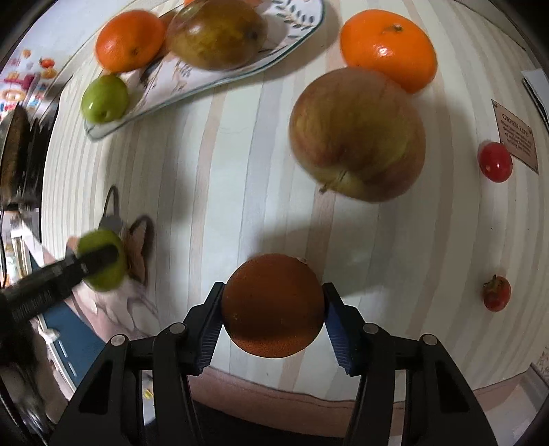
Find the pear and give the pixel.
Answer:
(216, 34)

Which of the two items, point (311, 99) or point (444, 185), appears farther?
point (444, 185)

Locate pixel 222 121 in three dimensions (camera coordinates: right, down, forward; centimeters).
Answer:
(-3.7, -8.2, 13.7)

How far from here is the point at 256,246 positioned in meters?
0.139

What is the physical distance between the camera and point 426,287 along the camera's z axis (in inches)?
4.39

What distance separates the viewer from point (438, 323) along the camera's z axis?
0.359 feet

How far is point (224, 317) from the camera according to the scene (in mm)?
93

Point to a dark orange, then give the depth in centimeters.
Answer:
(273, 305), 8.3 centimeters

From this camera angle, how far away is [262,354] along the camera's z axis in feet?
0.297

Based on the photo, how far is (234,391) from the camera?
15.6cm

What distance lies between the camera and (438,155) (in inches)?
4.01

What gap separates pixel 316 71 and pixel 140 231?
196 millimetres

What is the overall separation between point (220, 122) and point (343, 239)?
0.388 feet

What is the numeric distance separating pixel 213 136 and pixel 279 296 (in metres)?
0.121

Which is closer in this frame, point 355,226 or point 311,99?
point 311,99

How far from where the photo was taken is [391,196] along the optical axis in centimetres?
8.1

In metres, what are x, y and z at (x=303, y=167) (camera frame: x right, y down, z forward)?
(0.014, -0.030, 0.094)

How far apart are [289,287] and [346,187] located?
1.90 inches

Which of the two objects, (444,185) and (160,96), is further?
(160,96)
